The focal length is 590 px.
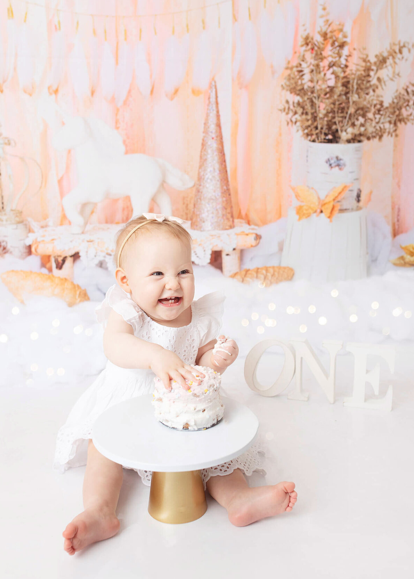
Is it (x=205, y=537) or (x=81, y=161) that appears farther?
(x=81, y=161)

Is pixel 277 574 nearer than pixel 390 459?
Yes

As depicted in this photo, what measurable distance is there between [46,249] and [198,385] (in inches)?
65.6

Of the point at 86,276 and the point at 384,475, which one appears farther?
the point at 86,276

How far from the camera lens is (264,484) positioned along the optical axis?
1455 millimetres

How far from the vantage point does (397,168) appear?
107 inches

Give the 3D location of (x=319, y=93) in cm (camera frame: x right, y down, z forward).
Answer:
(49, -85, 255)

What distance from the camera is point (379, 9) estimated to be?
8.38 feet

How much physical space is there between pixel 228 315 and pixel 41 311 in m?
0.81

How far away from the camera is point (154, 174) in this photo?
103 inches

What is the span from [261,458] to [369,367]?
2.82 feet

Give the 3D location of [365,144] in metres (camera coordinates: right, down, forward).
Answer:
(0.72, -0.66, 2.67)

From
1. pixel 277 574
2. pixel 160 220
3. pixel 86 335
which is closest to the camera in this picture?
pixel 277 574

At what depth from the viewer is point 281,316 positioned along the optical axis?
8.30 ft

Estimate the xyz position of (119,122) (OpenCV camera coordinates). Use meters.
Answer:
(-0.39, -0.75, 2.65)

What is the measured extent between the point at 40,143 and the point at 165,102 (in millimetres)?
591

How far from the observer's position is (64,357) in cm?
222

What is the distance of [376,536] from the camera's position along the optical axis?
1256mm

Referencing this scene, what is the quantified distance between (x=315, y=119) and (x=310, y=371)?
1.12m

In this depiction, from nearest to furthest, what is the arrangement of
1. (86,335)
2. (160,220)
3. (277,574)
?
1. (277,574)
2. (160,220)
3. (86,335)

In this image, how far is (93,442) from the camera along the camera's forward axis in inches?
50.8

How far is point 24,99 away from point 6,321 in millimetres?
986

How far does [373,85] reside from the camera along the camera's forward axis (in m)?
2.56
